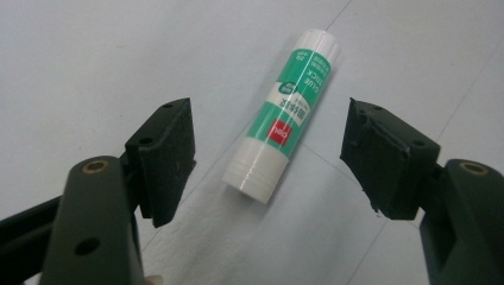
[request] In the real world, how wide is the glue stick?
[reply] 0.9 in.
